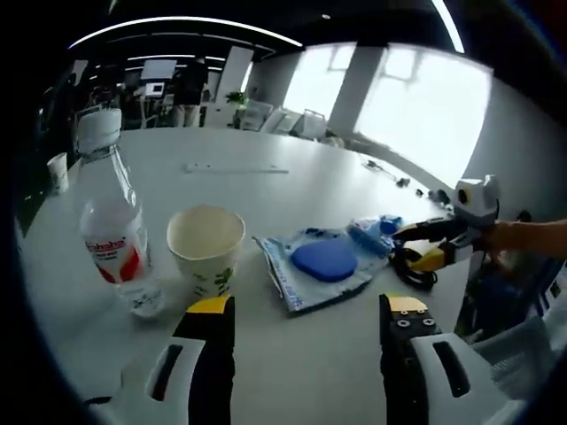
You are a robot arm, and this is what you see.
I'm wondering how far pixel [194, 251] is from pixel [382, 73]. (Unit: meters)

roughly 3.17 m

I'm wondering how far pixel [440, 112] is from pixel [400, 337]. (Unit: meters)

roughly 2.58 m

I'm wondering how far pixel [213, 87] is from pixel [384, 279]. (Unit: meters)

roughly 5.90 m

Of pixel [384, 279] and pixel [213, 87], which is a longer way from the camera?

pixel [213, 87]

Could you estimate how far pixel [168, 116] is from the camera, in meters?

roughly 1.98 m

Of the two, pixel [440, 112] and pixel [400, 337], which is closest to the camera?

pixel [400, 337]

pixel [382, 73] vs pixel [194, 251], which is further away

pixel [382, 73]

